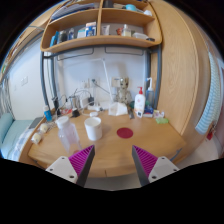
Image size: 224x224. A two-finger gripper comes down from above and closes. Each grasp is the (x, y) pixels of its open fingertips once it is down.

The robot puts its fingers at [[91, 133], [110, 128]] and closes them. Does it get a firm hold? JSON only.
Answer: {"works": false, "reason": "slips"}

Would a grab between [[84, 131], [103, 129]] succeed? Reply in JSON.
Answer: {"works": true}

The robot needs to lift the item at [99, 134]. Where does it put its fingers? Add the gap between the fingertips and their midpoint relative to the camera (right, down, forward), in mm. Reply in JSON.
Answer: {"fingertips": [[84, 131], [103, 128]], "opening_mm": 88, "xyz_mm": [-80, 82, 378]}

